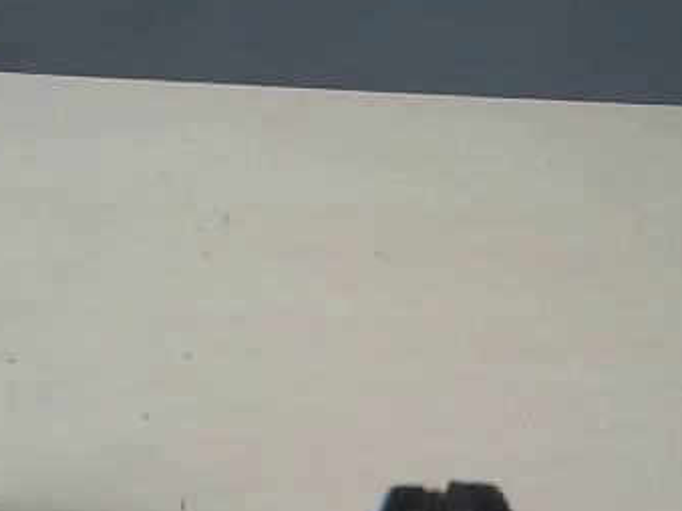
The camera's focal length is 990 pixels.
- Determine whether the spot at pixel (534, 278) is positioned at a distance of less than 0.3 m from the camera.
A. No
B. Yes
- A
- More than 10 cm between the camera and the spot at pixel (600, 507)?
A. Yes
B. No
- A
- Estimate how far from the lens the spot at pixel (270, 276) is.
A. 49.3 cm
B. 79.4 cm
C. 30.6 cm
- A
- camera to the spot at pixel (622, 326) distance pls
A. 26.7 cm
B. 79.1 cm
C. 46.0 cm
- C
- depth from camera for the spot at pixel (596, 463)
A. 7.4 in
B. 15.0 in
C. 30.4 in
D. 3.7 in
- B
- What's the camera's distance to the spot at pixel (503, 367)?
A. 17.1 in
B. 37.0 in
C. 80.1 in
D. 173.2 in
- A
